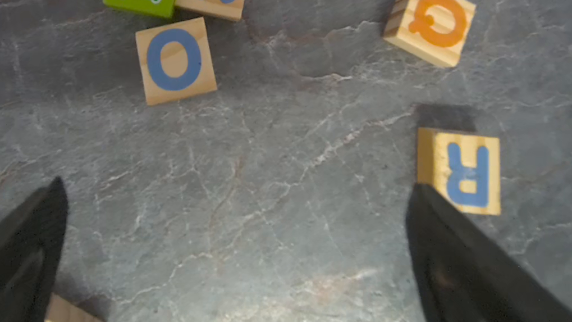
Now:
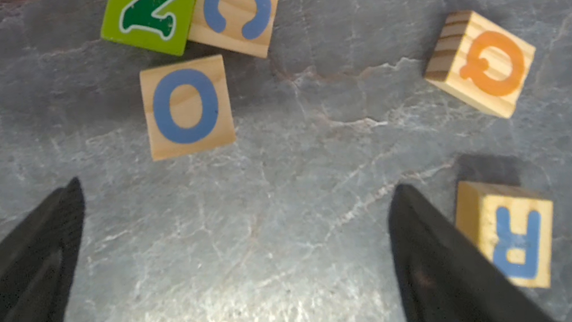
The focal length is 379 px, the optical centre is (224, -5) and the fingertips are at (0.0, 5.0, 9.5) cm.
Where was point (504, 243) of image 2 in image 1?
[456, 175]
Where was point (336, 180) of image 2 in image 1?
[308, 127]
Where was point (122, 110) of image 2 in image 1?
[122, 70]
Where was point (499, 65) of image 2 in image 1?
[444, 20]
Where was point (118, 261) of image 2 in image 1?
[120, 198]
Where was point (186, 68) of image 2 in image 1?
[173, 28]
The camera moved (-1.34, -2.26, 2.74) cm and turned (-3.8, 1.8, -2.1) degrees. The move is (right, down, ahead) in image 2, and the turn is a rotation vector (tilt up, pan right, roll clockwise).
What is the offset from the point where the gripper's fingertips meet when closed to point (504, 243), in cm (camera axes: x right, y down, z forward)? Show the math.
Same point in image 1: (456, 175)
Lens distortion: small
Corrected for the turn = (456, 175) rotated by (3.8, -1.8, 2.1) degrees = (428, 150)
Parallax in y = 150 - 243 = -93 px
Pixels from centre = 150 - (-5) = 155 px
Depth = (focal length * move down - pixels from centre * move ahead) / parallax = (379 * (-2.26) - 155 * 2.74) / (-93) = (-856.54 - 424.7) / (-93) = -1281.24 / (-93) = 13.8 cm
Right of the camera ≈ 10.2 cm
Down from the camera ≈ 8.5 cm
From the fingertips = (right, down, depth) - fingertips = (10.2, 8.5, 13.8) - (0.0, 5.0, 9.5) = (10.2, 3.5, 4.3) cm
Between the fingers? no
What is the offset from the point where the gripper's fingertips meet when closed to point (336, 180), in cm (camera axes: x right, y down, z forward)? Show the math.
Same point in image 1: (308, 127)
Lens distortion: small
Corrected for the turn = (308, 127) rotated by (3.8, -1.8, 2.1) degrees = (290, 101)
Parallax in y = 101 - 180 = -79 px
Pixels from centre = 101 - (-5) = 106 px
Depth = (focal length * move down - pixels from centre * move ahead) / parallax = (379 * (-2.26) - 106 * 2.74) / (-79) = (-856.54 - 290.44) / (-79) = -1146.98 / (-79) = 14.5 cm
Right of the camera ≈ 4.3 cm
Down from the camera ≈ 6.7 cm
From the fingertips = (right, down, depth) - fingertips = (4.3, 6.7, 14.5) - (0.0, 5.0, 9.5) = (4.3, 1.7, 5.0) cm
Between the fingers? no
